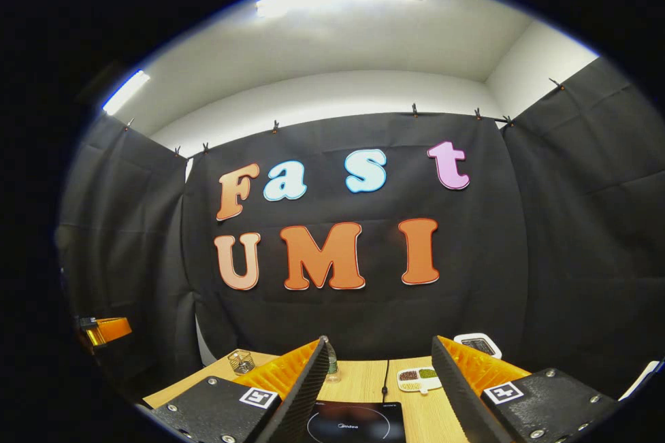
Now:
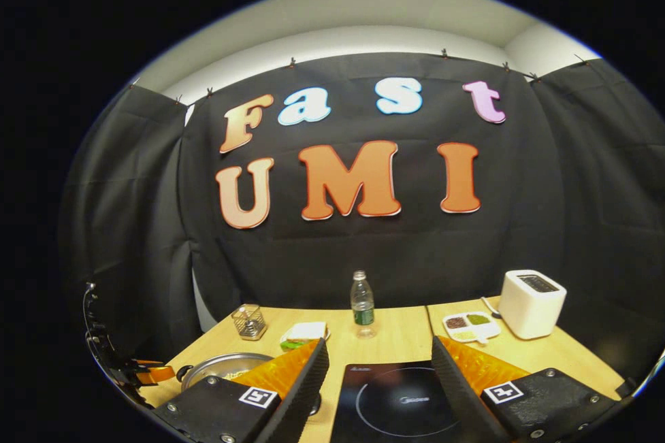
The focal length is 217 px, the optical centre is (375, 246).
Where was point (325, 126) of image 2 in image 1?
[302, 204]
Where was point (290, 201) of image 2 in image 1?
[274, 272]
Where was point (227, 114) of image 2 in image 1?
[221, 180]
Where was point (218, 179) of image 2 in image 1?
[216, 244]
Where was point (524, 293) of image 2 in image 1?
hidden
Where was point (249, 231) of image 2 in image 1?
[243, 292]
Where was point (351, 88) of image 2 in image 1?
[324, 162]
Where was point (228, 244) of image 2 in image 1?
[226, 299]
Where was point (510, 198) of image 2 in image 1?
[470, 264]
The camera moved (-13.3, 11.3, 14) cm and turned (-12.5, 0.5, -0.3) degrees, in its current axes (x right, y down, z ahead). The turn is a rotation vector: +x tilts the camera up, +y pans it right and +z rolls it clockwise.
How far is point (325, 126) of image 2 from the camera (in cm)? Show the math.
In image 1: (302, 204)
Lens distortion: too large to triangulate
Depth by eye ≈ 66.2 cm
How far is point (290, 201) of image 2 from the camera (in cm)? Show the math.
In image 1: (274, 272)
Lens distortion: too large to triangulate
Depth by eye ≈ 72.1 cm
